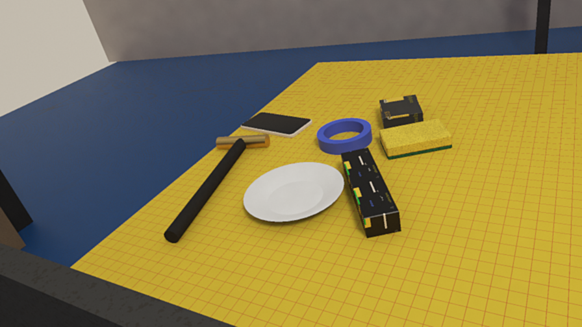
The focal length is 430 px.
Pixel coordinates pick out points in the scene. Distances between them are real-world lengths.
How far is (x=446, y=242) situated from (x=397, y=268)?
74 mm

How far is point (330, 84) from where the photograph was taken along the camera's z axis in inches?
43.50

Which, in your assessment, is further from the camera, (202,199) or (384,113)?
(384,113)

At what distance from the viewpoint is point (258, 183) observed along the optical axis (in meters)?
0.730

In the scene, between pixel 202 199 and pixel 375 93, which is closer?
pixel 202 199

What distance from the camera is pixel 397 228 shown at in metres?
0.575

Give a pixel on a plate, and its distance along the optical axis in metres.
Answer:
(293, 191), 0.709 metres

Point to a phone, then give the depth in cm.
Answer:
[277,124], 94.1 cm

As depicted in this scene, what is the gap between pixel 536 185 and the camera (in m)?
0.602

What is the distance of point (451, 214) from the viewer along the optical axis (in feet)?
1.927

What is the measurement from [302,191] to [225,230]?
0.451 feet

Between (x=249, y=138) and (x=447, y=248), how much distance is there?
0.462 m

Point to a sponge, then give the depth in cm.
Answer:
(415, 139), 73.0 cm

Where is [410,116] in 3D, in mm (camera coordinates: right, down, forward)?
(221, -87, 807)

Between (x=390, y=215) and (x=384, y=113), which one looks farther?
(x=384, y=113)

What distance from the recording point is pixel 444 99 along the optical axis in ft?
2.931

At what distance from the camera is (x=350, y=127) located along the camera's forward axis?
2.798 feet

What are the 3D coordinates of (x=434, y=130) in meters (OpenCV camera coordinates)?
(0.245, -0.056, 0.740)

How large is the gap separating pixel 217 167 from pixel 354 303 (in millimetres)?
394

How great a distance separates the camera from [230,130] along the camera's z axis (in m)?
2.923
